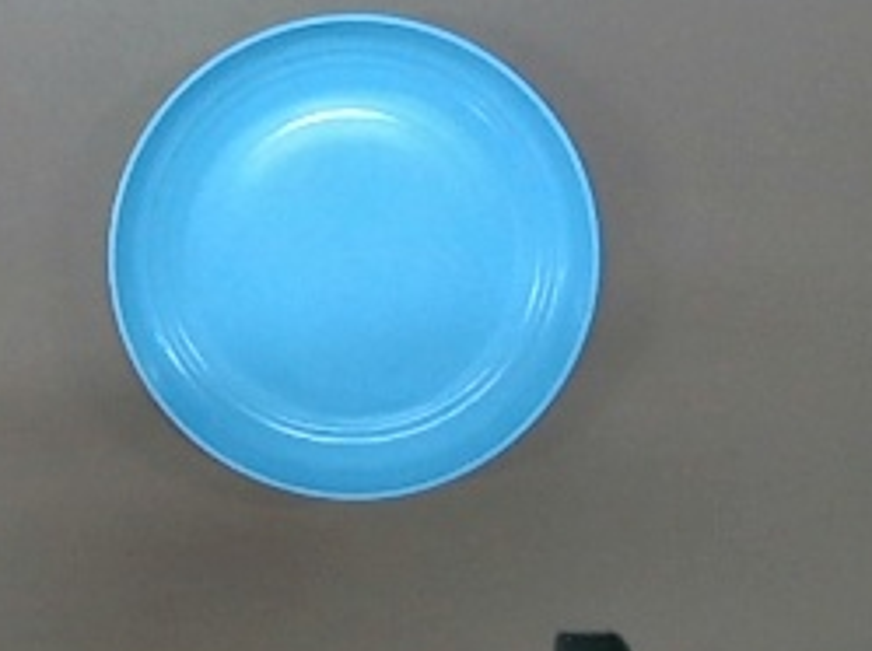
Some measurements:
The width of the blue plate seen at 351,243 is eight inches.
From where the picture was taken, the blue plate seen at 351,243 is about twenty-two inches away.
